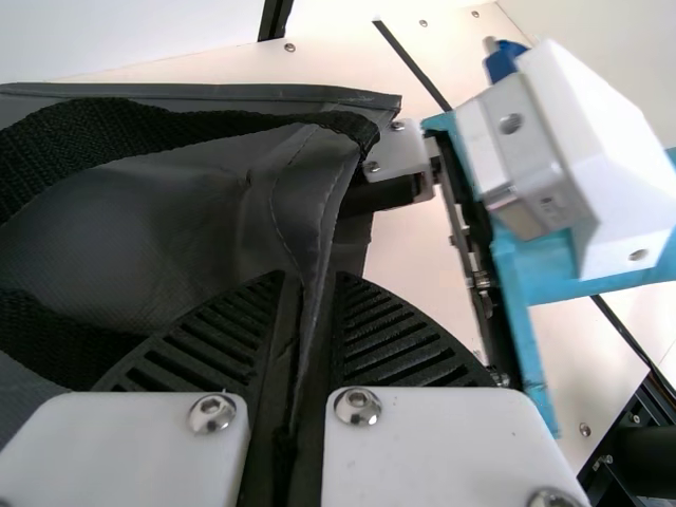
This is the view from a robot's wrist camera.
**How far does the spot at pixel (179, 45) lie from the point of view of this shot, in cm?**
44.5 cm

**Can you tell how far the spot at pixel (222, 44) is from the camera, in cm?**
47.8 cm

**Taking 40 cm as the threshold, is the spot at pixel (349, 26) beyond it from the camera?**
yes

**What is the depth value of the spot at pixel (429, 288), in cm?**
43.7 cm

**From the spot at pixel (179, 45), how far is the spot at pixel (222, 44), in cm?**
5.3 cm

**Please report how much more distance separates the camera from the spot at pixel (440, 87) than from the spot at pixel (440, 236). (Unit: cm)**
11.7 cm

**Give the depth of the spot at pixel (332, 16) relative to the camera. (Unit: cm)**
54.5 cm

